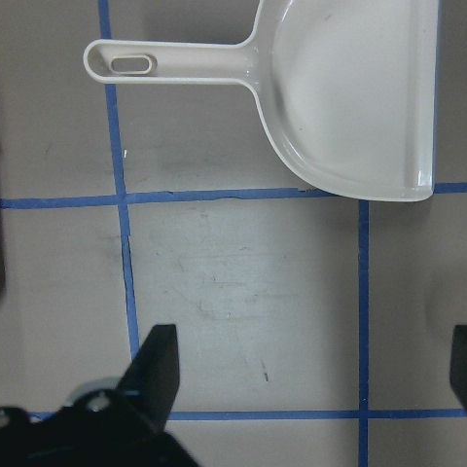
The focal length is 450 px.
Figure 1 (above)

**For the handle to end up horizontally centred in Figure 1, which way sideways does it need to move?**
right

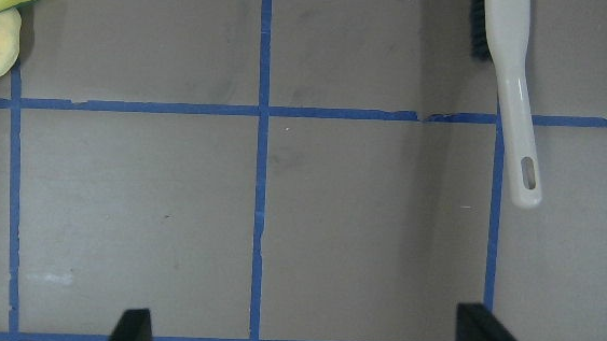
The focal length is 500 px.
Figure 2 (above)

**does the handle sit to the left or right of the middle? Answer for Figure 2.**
right

